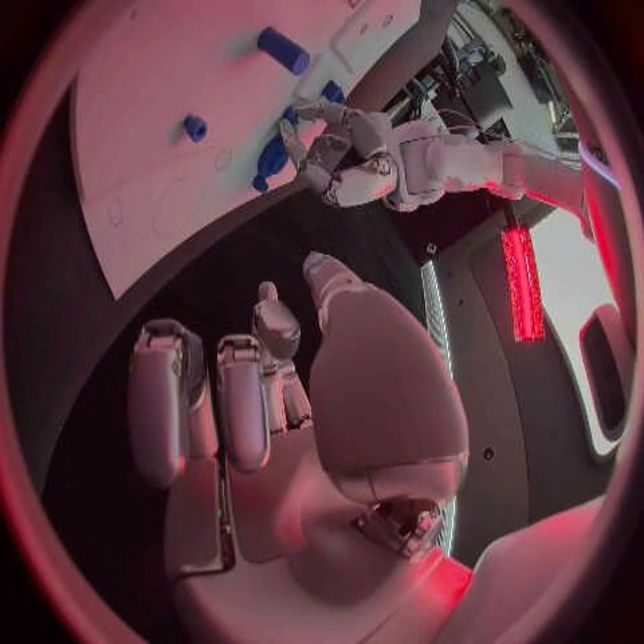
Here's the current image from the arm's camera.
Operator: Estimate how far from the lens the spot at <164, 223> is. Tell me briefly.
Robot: That's 5.3 inches.
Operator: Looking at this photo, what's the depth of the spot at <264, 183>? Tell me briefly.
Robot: That's 9.7 inches.
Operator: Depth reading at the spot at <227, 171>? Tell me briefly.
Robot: 6.8 inches from the camera.
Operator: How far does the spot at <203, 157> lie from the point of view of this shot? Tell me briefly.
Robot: Around 4.9 inches.
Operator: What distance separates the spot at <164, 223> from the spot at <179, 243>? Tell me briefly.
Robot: Straight line: 1.9 inches.
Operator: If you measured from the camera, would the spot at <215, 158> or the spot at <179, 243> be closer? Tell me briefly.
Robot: The spot at <215, 158>, I think.
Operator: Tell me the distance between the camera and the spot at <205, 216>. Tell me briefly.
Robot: It's about 7.8 inches away.
